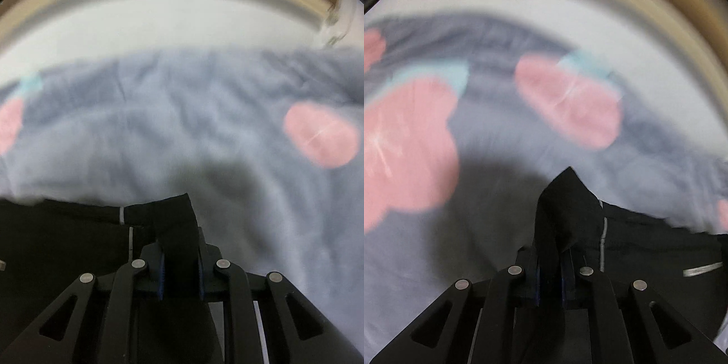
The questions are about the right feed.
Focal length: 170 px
1. farther from camera: the surface at (568, 305) than the surface at (464, 206)? Return JSON.
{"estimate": false}
2. How long would a straight line from the surface at (440, 307) to the surface at (650, 191) be? Answer in inches. Return JSON.
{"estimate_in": 12.9}
3. Depth to the surface at (630, 300), please. Answer in inches. Return JSON.
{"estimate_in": 2.2}
4. Along the viewing direction, how far away is the surface at (643, 250)? Answer in inches. Return JSON.
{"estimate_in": 7.8}
5. what depth is the surface at (440, 307) at
Answer in inches. Return JSON.
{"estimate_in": 1.9}
6. What's the depth of the surface at (604, 184) in this frame? Answer in inches. Return JSON.
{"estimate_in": 9.4}
